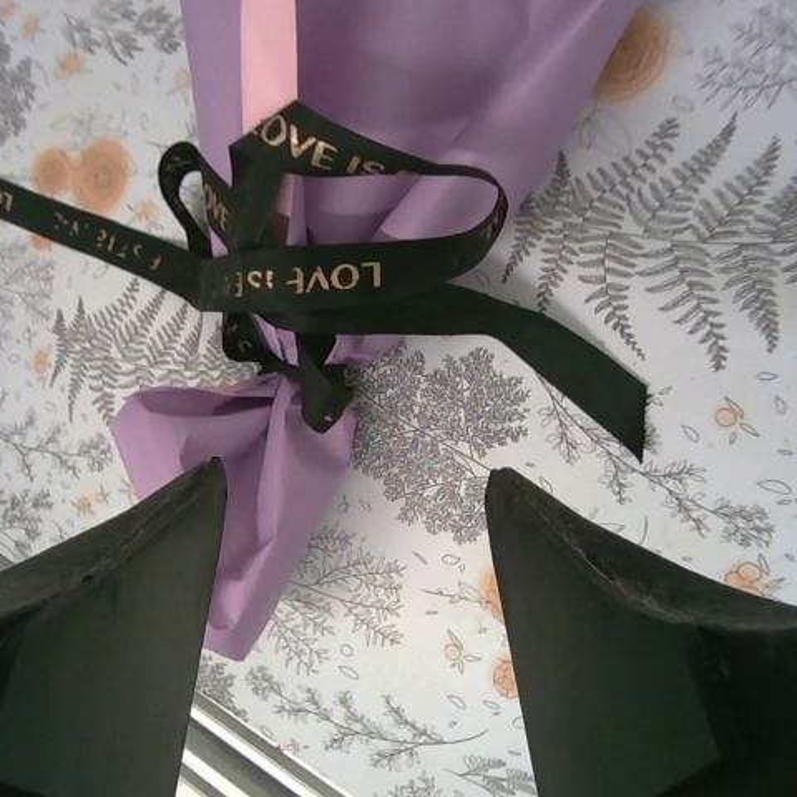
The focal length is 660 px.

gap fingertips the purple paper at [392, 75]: 19.9 centimetres
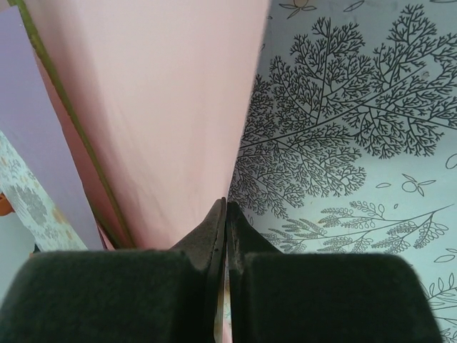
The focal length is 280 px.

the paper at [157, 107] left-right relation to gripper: left
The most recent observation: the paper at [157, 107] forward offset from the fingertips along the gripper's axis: 7.8 centimetres
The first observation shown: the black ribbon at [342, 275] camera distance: 25.4 centimetres
